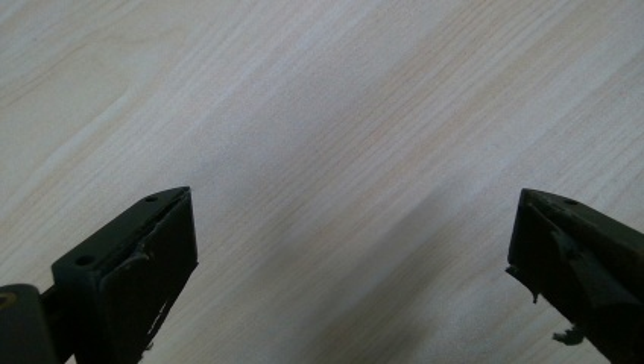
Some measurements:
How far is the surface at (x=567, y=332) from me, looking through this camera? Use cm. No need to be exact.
Approx. 12 cm
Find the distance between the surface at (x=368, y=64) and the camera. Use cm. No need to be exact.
Approx. 13 cm
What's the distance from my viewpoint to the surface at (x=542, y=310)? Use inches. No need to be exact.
Approx. 5 in
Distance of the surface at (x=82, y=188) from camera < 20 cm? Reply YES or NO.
YES
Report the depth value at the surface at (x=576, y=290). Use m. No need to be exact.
Approx. 0.07 m
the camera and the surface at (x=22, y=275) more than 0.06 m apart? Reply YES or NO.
YES
